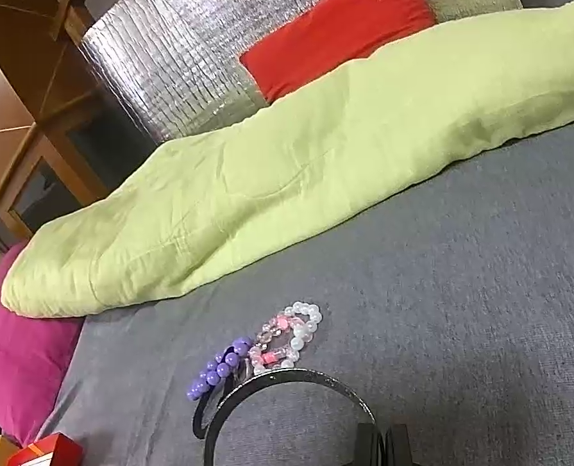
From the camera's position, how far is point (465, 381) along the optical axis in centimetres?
14.8

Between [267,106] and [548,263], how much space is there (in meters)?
0.863

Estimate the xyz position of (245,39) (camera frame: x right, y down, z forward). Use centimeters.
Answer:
(-11.8, -46.4, 86.0)

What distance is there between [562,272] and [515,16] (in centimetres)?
26.0

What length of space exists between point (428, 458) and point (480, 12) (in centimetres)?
84.1

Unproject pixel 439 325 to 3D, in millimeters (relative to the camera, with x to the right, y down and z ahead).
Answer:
(76, 45, 183)

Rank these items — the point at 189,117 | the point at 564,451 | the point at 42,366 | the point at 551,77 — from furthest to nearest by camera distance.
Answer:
the point at 189,117 > the point at 42,366 > the point at 551,77 > the point at 564,451

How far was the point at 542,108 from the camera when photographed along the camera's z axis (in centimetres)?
26.0

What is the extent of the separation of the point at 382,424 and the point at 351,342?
0.060 m

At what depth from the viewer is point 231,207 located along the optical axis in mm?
388

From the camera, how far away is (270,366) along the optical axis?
0.755 feet

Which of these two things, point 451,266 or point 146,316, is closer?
point 451,266

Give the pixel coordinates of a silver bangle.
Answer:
(267, 425)

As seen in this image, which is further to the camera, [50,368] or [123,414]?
[50,368]

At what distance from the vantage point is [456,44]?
12.04 inches

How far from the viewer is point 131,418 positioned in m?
0.310

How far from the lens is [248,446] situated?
0.640 feet

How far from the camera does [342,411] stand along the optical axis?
17.5 centimetres
